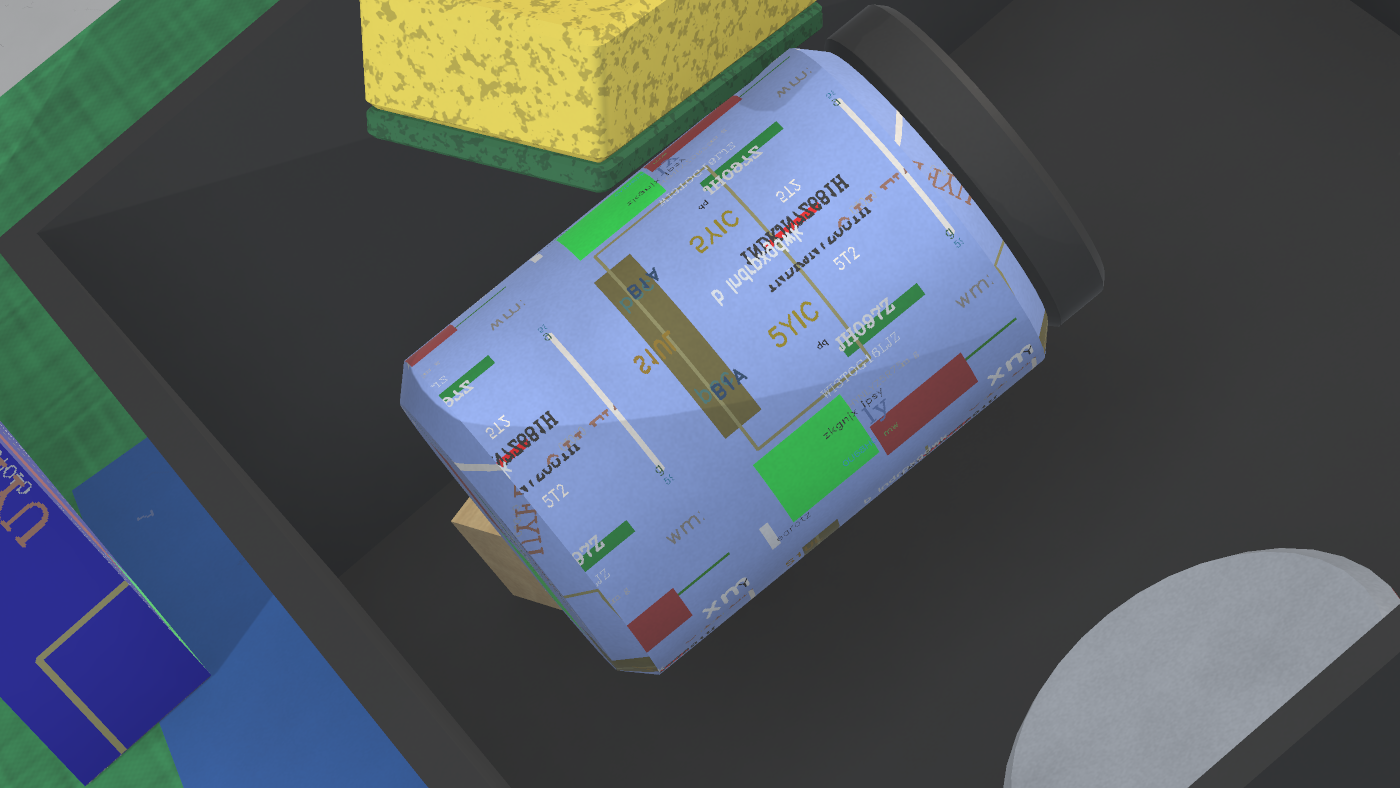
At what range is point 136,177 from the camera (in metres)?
1.213

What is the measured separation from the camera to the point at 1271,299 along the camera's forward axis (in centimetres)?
117.5

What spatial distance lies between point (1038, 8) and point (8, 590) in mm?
260

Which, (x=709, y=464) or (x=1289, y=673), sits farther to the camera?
(x=709, y=464)

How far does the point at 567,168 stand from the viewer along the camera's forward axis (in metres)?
1.118

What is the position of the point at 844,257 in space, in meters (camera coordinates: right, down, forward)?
(0.028, -0.026, 1.122)

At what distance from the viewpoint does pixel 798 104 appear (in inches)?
44.73

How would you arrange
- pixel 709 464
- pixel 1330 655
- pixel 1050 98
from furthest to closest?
pixel 1050 98, pixel 709 464, pixel 1330 655

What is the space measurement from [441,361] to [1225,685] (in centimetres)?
17.8

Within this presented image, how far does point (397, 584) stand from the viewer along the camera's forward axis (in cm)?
126.5

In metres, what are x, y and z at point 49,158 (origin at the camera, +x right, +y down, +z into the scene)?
(-0.165, -0.060, 1.463)

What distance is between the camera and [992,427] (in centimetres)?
119.4

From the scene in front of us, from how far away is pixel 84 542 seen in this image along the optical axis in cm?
125.3

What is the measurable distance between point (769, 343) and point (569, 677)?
0.400ft

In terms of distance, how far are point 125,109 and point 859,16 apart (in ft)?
1.150

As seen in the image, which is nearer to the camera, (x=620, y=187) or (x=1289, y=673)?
(x=1289, y=673)

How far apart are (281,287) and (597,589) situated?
150 millimetres

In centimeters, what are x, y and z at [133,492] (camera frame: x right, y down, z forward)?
(-13.2, 2.3, 134.6)

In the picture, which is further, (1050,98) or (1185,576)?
(1050,98)

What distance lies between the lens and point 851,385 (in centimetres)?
112.6

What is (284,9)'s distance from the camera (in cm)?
121.6

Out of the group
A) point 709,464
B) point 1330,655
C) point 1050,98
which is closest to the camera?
point 1330,655

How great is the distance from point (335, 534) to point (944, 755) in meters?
0.192
